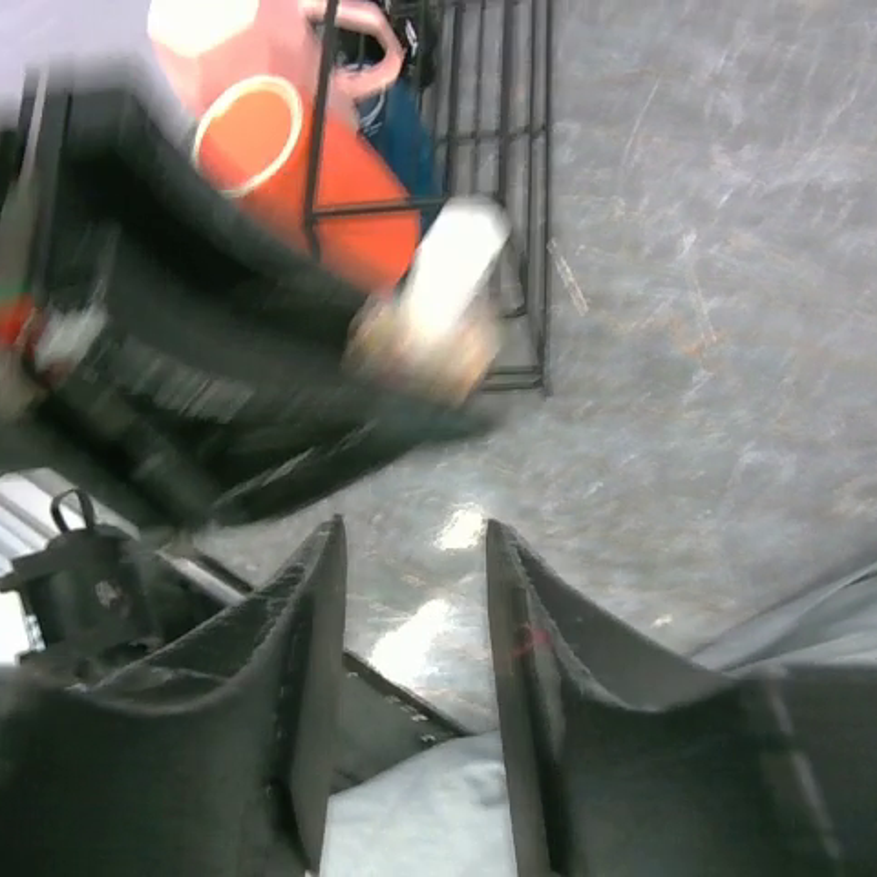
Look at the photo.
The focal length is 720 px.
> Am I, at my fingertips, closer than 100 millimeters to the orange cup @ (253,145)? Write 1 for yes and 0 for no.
0
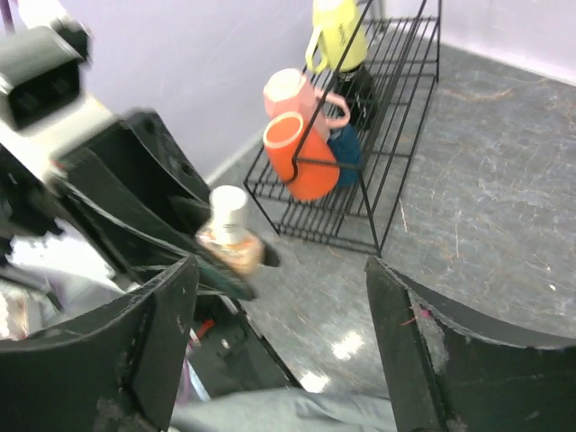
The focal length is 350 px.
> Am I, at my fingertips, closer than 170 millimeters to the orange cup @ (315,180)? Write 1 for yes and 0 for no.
0
